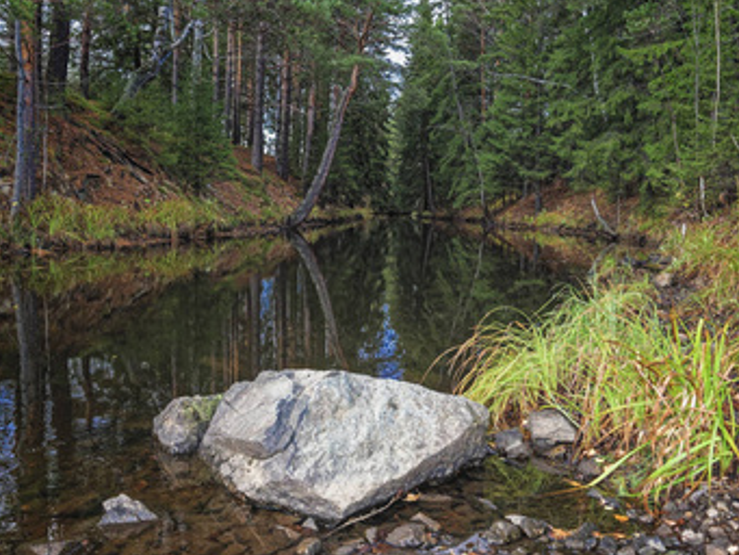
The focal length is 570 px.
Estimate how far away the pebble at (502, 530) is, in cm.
274.4
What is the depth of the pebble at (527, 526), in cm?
280.5
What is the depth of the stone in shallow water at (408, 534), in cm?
275.6
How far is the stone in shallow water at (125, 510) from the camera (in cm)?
290.6
